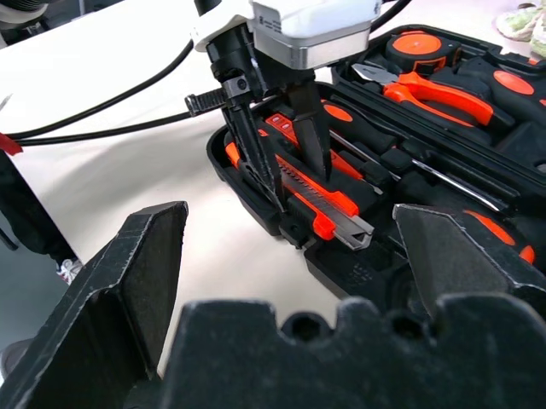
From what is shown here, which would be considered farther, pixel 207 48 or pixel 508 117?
pixel 508 117

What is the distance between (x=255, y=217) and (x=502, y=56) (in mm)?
267

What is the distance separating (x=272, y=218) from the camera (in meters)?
0.230

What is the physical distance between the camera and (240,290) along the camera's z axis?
0.221 metres

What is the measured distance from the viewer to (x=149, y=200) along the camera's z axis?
28.0cm

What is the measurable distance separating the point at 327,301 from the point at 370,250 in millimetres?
42

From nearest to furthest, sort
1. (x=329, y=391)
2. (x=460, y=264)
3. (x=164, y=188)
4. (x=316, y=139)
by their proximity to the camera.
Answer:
(x=329, y=391) < (x=460, y=264) < (x=316, y=139) < (x=164, y=188)

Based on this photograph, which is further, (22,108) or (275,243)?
(22,108)

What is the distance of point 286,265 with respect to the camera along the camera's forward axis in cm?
22.9

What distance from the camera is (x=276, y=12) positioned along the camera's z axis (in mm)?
124

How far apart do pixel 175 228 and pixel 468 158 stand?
8.78 inches

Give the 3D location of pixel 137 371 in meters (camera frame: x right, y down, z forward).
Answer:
(-0.026, 0.033, 0.066)

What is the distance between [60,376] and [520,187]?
0.259 meters

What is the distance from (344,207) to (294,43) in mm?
107

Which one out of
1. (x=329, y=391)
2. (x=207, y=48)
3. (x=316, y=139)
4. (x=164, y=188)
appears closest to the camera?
(x=329, y=391)

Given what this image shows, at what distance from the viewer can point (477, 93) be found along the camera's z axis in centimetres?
28.2

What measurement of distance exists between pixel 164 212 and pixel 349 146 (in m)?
0.208

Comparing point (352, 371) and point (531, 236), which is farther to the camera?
point (531, 236)

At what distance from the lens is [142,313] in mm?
64

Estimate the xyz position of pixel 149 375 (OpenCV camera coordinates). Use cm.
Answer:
(-2.4, 3.5, 6.7)

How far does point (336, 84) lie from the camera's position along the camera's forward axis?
1.049 feet

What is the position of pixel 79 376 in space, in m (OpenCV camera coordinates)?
(-0.031, 0.028, 0.054)

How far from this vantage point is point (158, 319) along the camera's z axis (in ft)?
0.235
